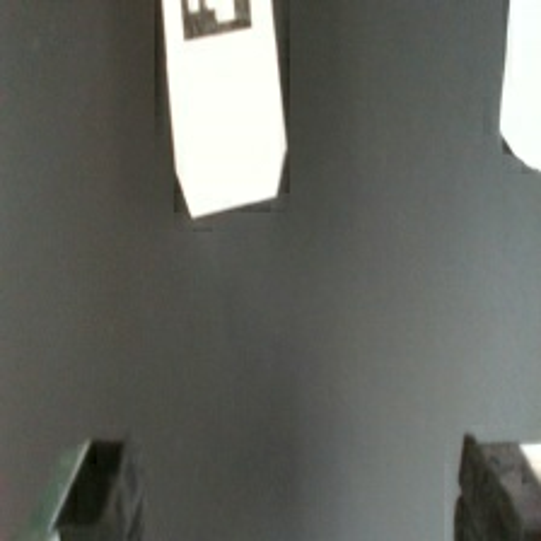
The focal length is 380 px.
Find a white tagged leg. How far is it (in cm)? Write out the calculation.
Location: (230, 109)
Opposite edges: (169, 109), (283, 101)
Size in the image = sqrt((283 - 169)**2 + (109 - 101)**2) = 114 px
Actual size ~ 3.1 cm
Distance = focal length * actual size / size in the image = 380 * 3.1 / 114 = 10.3 cm
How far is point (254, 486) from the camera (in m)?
0.13
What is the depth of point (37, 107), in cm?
13.0
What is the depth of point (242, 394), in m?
0.13
